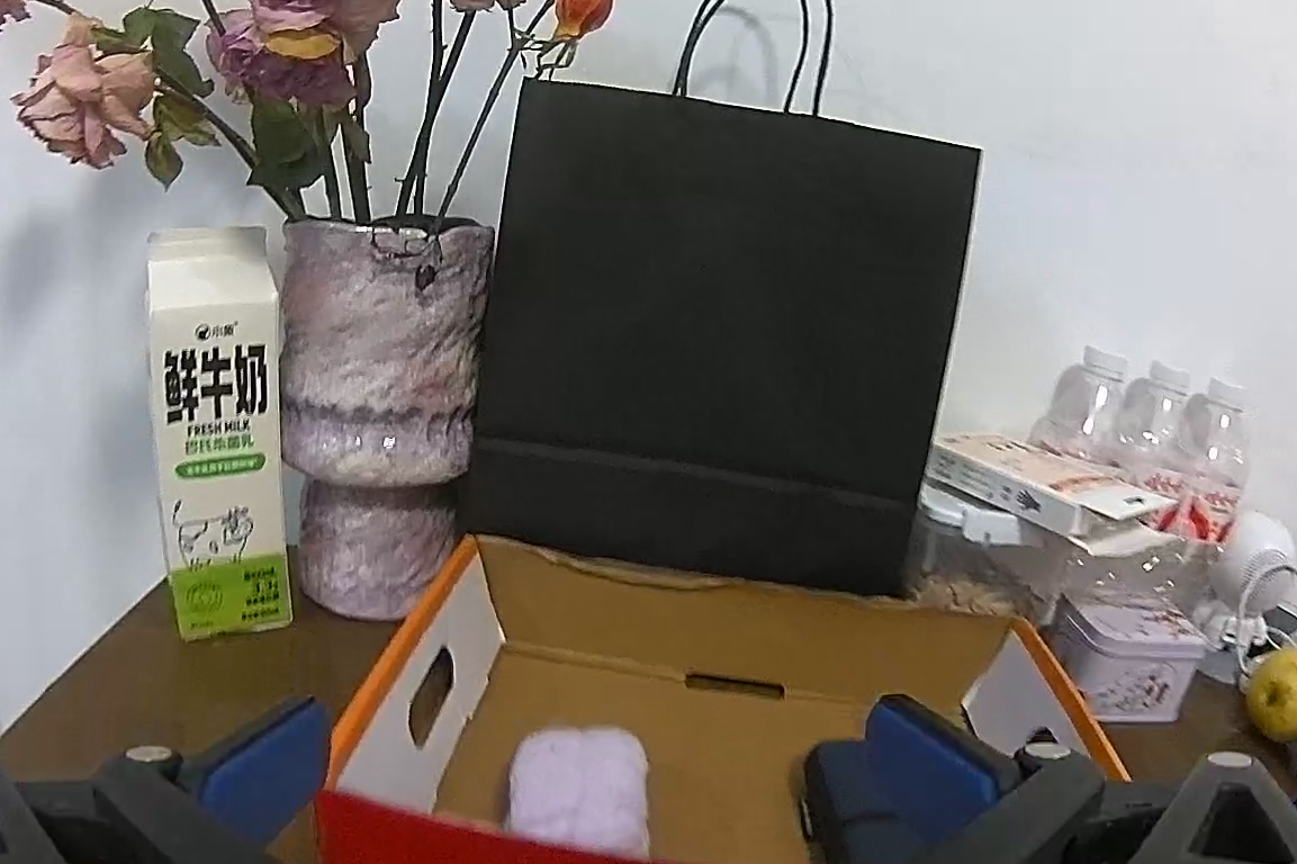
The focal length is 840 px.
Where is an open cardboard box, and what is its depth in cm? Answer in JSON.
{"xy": [636, 618], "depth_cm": 47.4}
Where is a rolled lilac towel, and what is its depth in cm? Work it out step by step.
Location: (582, 780)
Edge pixels: (507, 778), (647, 795)
Size in pixels = √((647 - 507)² + (795 - 778)²) = 141 px
Actual size ≈ 5.6 cm
Depth = focal length · actual size / size in pixels = 840 · 5.6 / 141 = 33.4 cm
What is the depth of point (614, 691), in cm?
46.3
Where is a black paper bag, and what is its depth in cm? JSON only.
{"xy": [715, 353], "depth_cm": 44.0}
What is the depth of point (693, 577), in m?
0.47
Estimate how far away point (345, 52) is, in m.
0.32
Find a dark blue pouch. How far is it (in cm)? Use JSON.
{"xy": [846, 810], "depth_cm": 34.0}
